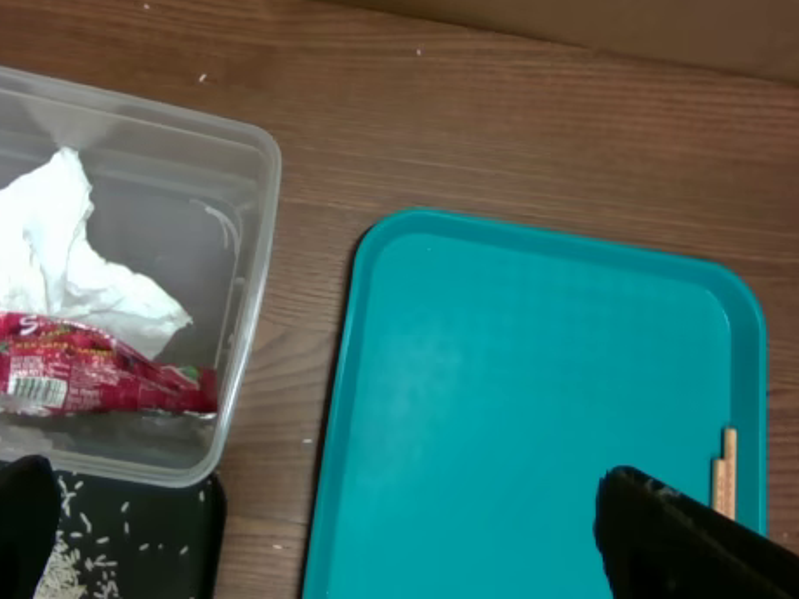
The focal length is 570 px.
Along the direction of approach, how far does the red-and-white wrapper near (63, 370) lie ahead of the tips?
Roughly 0.202 m.
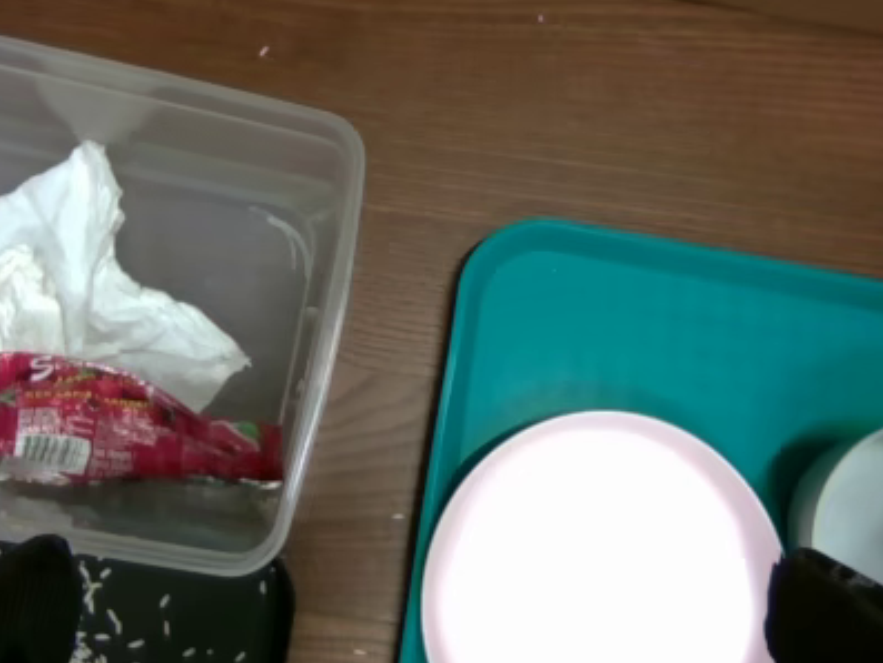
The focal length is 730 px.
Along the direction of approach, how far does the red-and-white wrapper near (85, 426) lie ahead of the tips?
Roughly 0.202 m.
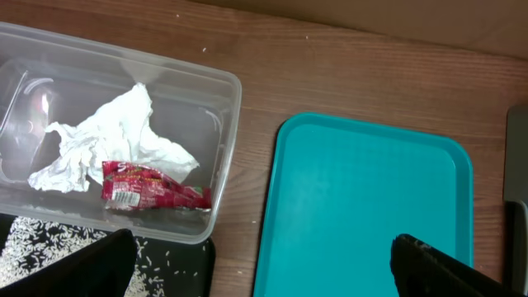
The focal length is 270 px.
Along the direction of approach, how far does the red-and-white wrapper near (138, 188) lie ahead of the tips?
Roughly 0.202 m.
